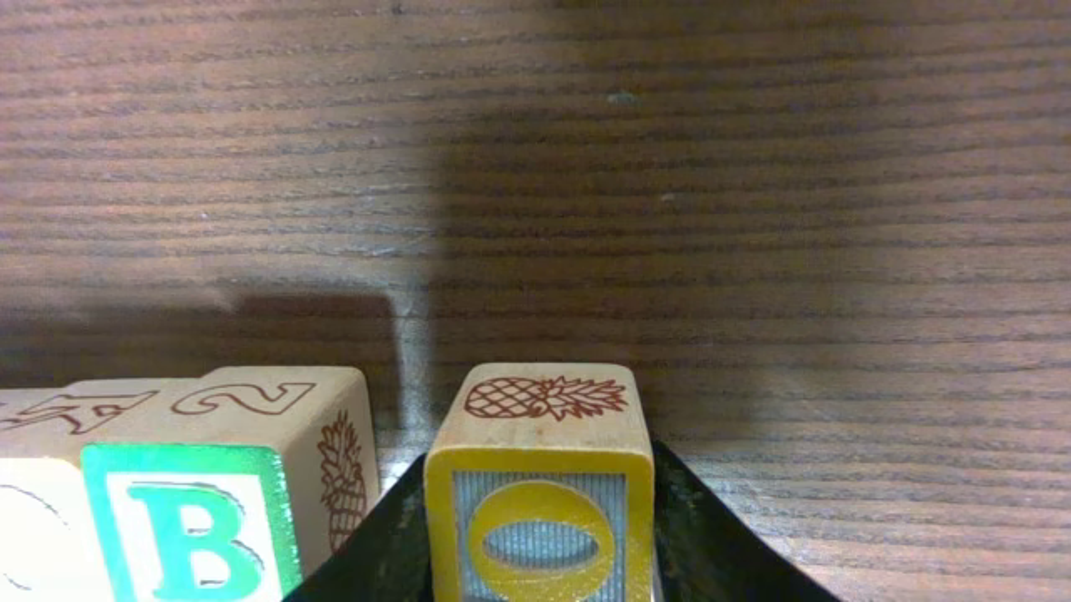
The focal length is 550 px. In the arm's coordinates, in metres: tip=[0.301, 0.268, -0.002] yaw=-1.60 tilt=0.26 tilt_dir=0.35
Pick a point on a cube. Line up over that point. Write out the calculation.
Cube: pixel (541, 462)
Where the gripper would land: (529, 497)
Offset right in the image ≈ 0.004 m
Offset up in the image ≈ 0.017 m
Image right, in the arm's axes = (cos(yaw), sin(yaw)) = (cos(-1.60), sin(-1.60)) = (-0.029, -1.000)
Image up, in the arm's axes = (-sin(yaw), cos(yaw)) = (1.000, -0.029)
Move = offset right × image right + offset up × image up = 0.004 × (-0.029, -1.000) + 0.017 × (1.000, -0.029) = (0.017, -0.004) m
New position = tip + move = (0.301, 0.268) + (0.017, -0.004) = (0.318, 0.264) m
Length of the move = √(0.017² + (-0.004)²) = 0.017 m
Lined up to begin with (within 0.02 m)? 0.017 < 0.02, so yes
